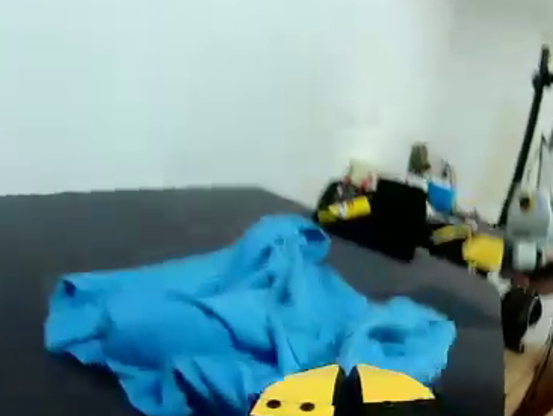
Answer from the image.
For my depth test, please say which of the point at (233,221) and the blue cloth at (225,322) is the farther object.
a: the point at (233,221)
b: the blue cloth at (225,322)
a
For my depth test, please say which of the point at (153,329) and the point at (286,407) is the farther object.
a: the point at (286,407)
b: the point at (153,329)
b
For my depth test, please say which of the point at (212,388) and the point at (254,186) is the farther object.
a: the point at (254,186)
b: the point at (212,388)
a
